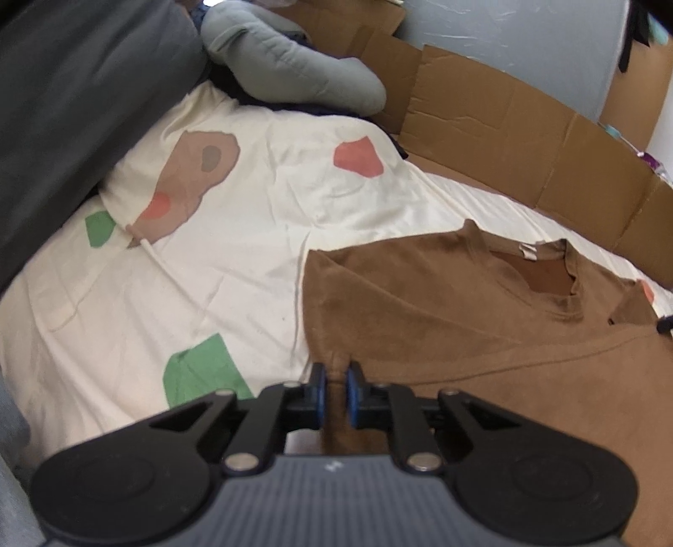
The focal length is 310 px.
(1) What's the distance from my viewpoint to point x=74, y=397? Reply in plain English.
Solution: Along the camera's viewing axis, point x=74, y=397 is 5.0 inches out.
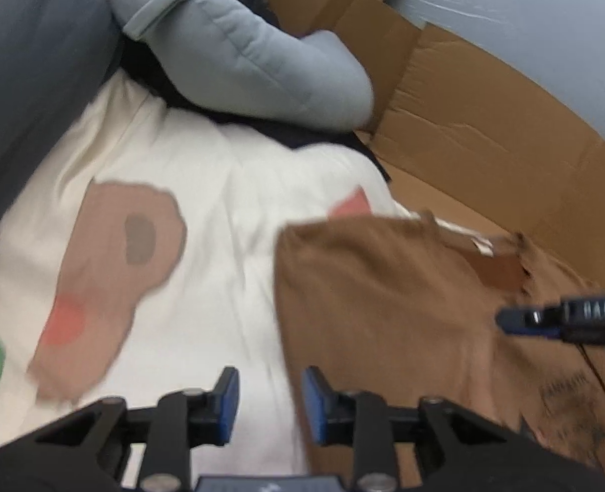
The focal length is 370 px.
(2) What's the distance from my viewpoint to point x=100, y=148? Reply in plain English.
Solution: Along the camera's viewing axis, point x=100, y=148 is 9.1 inches out.
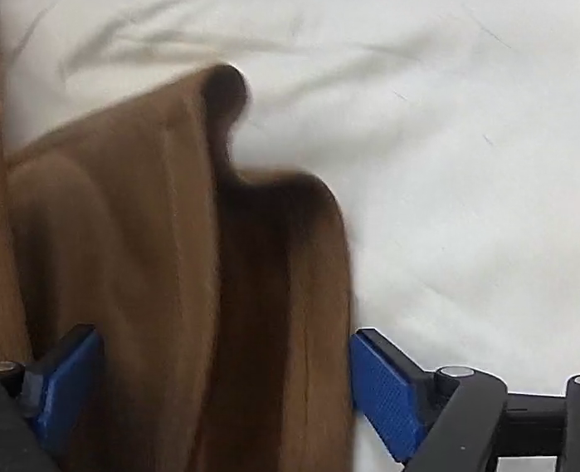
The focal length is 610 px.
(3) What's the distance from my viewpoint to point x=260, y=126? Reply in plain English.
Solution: Along the camera's viewing axis, point x=260, y=126 is 8.0 inches out.
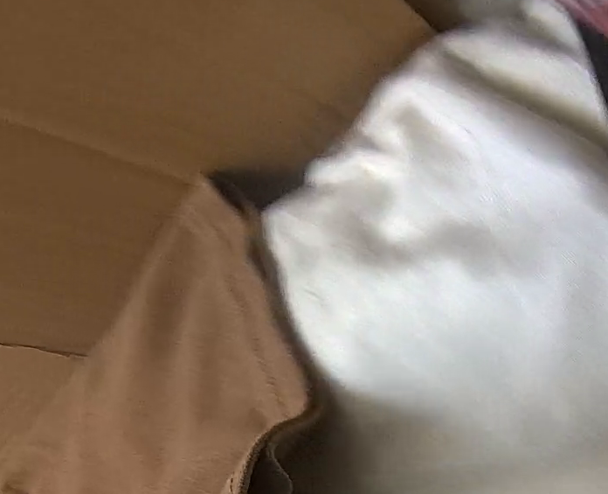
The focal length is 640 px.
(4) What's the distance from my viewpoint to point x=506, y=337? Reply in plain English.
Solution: Along the camera's viewing axis, point x=506, y=337 is 6.3 inches out.
